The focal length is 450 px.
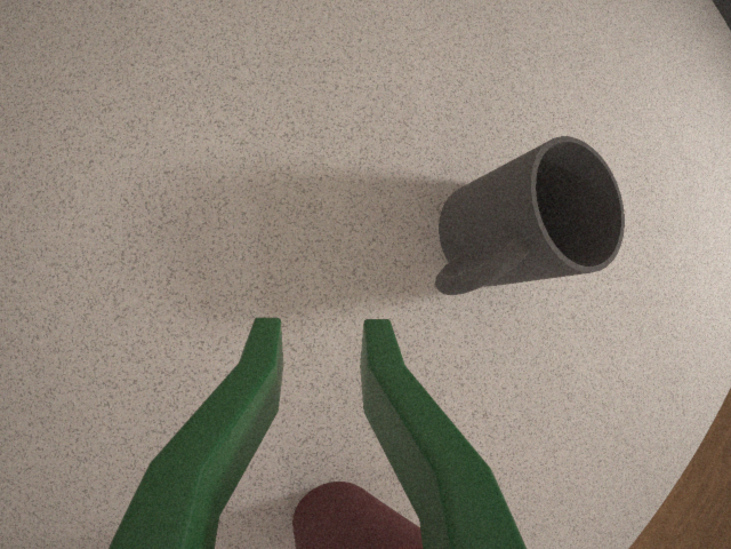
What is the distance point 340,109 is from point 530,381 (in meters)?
0.226

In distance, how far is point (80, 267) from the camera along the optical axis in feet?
0.696

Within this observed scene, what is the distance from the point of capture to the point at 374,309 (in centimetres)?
26.5

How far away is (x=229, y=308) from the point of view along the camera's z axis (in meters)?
0.238

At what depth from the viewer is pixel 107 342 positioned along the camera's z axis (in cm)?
21.4

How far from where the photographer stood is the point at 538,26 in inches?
13.48

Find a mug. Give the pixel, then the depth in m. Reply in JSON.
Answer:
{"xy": [514, 217], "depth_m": 0.209}

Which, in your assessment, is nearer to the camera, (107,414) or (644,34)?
(107,414)

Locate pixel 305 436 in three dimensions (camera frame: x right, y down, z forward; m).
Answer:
(-0.034, 0.094, 0.245)

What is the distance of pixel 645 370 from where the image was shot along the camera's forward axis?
343mm

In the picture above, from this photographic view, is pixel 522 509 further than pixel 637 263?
No

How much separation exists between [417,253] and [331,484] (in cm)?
15.0

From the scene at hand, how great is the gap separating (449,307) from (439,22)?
21.7 cm

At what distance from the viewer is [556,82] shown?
0.339 metres

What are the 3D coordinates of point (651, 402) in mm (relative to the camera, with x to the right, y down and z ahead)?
(268, 116, 344)

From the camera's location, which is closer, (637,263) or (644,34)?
(637,263)

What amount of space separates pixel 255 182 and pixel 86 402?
161 millimetres

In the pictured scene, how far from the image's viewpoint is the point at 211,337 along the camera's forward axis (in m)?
0.233
